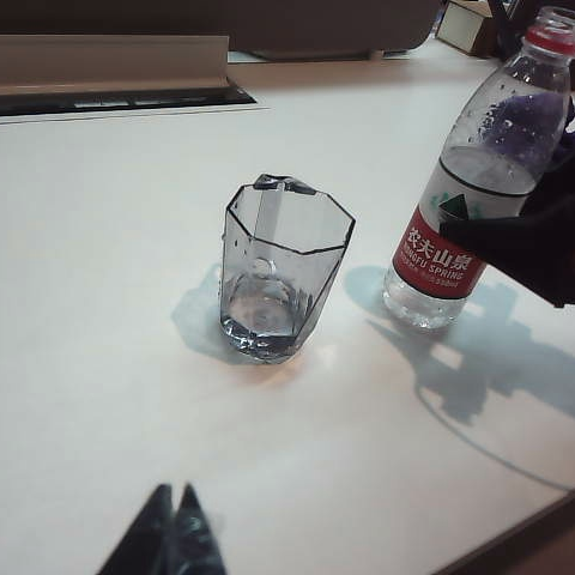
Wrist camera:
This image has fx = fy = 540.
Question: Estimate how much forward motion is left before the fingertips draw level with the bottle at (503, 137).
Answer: It's 27.1 centimeters.

